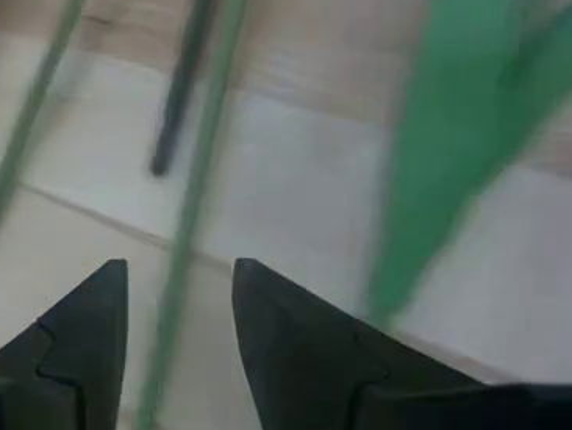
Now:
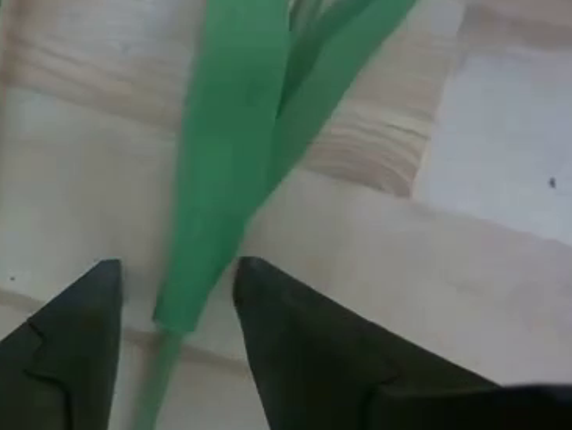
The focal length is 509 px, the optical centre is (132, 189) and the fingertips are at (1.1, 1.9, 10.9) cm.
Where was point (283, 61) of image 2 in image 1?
[504, 53]
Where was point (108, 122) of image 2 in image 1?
[325, 120]
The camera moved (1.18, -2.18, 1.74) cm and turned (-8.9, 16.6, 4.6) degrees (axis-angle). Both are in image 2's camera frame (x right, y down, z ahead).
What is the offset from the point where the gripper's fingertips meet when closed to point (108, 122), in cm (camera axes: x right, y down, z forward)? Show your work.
Match in image 1: (325, 120)
Lens distortion: small
With the camera's turn undone = (325, 120) rotated by (8.9, -16.6, -4.6) degrees = (164, 34)
Shift in y = 34 - 122 = -88 px
Pixels from centre = 34 - 189 = -155 px
Depth = (focal length * move down - pixels from centre * move ahead) / shift = (509 * (-2.18) - (-155) * 1.74) / (-88) = (-1109.62 - (-269.7)) / (-88) = -839.92 / (-88) = 9.5 cm
Right of the camera = (x - centre x) * depth / focal length = (108 - 132) * 9.5 / 509 = -0.4 cm
Down from the camera = (y - centre y) * depth / focal length = (122 - 189) * 9.5 / 509 = -1.3 cm
Offset = (right, down, depth) - fingertips = (-0.4, -1.3, 9.5) - (1.1, 1.9, 10.9) = (-1.5, -3.2, -1.4) cm
If I closed now, would that point be between the fingertips? no
